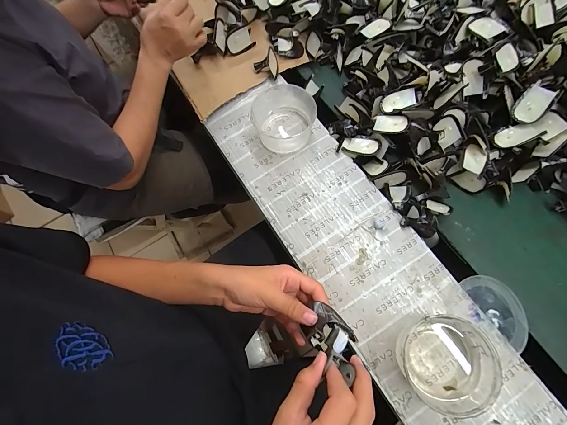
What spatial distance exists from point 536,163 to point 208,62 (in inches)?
26.56

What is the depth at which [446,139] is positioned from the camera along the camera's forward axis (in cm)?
47.9

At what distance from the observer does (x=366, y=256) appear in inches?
18.64

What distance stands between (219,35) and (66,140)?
374mm

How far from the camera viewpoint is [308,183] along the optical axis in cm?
52.4

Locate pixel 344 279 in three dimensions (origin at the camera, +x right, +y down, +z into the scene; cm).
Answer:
(10.1, 10.9, 46.4)

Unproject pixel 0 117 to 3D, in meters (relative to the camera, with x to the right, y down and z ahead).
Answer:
(-0.384, -0.129, 0.384)

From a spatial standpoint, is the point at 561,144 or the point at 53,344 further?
the point at 561,144

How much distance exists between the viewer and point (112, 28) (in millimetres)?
1681

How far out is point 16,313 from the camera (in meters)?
0.20

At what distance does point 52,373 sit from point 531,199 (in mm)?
694

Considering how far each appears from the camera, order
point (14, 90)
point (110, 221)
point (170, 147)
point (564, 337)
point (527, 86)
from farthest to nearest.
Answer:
point (110, 221) → point (170, 147) → point (527, 86) → point (564, 337) → point (14, 90)

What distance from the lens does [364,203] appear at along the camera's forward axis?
0.51 m

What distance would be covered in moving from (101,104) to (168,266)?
37.9cm

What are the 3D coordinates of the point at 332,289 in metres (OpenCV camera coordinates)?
(0.079, 0.125, 0.462)

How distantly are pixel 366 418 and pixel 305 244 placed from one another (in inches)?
11.08

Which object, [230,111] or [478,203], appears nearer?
[478,203]

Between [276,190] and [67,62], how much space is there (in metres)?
0.40

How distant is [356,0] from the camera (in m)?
0.62

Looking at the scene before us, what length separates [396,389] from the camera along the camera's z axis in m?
0.41

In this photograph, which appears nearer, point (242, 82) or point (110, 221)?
point (242, 82)

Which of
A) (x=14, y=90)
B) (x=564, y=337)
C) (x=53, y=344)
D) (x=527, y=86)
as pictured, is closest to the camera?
(x=53, y=344)

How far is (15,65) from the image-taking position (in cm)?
36.8
